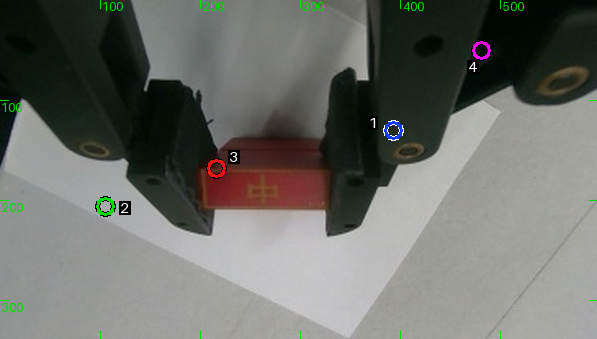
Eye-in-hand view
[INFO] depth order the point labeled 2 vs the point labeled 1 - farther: the point labeled 2
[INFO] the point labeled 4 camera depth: 7 centimetres
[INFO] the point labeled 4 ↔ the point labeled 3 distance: 6 centimetres
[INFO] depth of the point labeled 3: 9 centimetres
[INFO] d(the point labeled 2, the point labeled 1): 11 centimetres
